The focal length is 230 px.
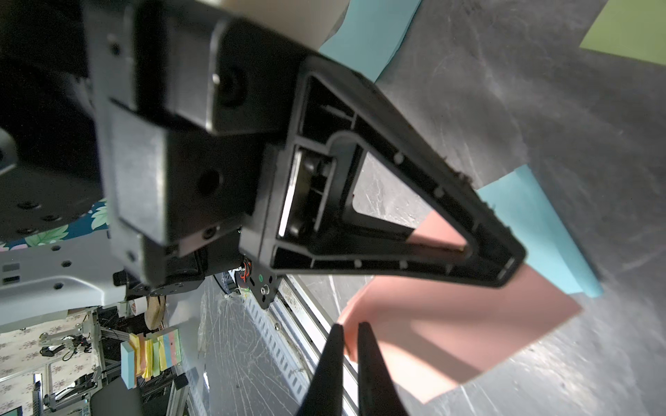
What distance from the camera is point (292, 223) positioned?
3.01 inches

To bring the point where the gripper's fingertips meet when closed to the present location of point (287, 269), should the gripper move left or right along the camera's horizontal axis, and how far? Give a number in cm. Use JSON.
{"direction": "left", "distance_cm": 2.0}

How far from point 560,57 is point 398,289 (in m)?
0.161

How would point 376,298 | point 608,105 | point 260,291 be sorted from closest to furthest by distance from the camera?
point 376,298
point 608,105
point 260,291

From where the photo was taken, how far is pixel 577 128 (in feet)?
0.441

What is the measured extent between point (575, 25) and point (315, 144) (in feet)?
0.574

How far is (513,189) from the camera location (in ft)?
0.502

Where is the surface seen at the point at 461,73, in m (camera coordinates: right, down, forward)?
(0.086, -0.089, 0.171)

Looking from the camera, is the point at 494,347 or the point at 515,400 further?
the point at 515,400

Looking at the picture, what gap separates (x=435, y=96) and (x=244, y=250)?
17.4 centimetres

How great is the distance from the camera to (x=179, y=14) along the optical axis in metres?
0.040

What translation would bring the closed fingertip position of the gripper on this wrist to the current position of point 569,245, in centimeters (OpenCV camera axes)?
(13.1, -2.7, 4.1)

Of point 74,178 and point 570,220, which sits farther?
point 570,220

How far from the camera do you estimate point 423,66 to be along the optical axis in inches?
7.40

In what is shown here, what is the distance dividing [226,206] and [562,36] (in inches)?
7.81

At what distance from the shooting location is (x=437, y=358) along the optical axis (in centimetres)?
9.4

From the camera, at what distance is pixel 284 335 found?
1.047ft

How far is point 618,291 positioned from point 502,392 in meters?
0.096

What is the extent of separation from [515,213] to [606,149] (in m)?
0.053

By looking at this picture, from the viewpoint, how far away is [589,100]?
0.130 meters

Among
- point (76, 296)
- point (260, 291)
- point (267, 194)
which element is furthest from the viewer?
point (260, 291)

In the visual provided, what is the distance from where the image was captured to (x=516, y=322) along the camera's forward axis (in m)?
0.077

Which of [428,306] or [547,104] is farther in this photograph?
[547,104]

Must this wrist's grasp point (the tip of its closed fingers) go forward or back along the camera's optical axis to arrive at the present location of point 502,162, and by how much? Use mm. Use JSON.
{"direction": "forward", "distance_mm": 63}

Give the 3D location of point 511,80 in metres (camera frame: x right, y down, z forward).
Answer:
(0.110, -0.074, 0.152)

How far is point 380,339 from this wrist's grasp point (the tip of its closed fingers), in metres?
0.015

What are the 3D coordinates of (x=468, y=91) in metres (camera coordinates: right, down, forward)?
(0.090, -0.075, 0.169)
